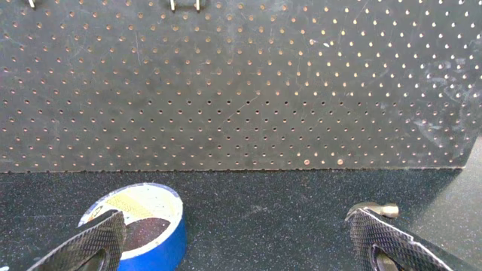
- gripper approach offset of the tape at pixel (140, 223): 12.5 centimetres.
- L/R of the tape at pixel (140, 223) w.r.t. gripper: Left.
